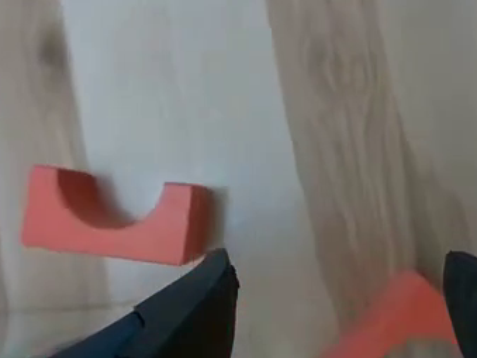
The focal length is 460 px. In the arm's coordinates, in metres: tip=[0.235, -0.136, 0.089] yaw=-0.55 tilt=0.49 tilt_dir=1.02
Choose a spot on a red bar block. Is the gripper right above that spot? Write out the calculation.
Red bar block: at (71, 224)
Going straight down, the gripper lands at: (323, 269)
Gap right in the picture ≈ -0.091 m
Gap up in the picture ≈ 0.017 m
Picture right, in the arm's axes = (cos(yaw), sin(yaw)) = (cos(-0.55), sin(-0.55)) = (0.853, -0.523)
Picture up, in the arm's axes = (-sin(yaw), cos(yaw)) = (0.523, 0.853)
Move = gap right * picture right + gap up * picture up = -0.091 * (0.853, -0.523) + 0.017 * (0.523, 0.853) = (-0.069, 0.062) m
Target = tip + move = (0.235, -0.136) + (-0.069, 0.062) = (0.166, -0.074) m
Distance to move = sqrt((-0.069)^2 + 0.062^2) = 0.093 m
Lined up (within 0.02 m)? 0.093 >= 0.02, so no
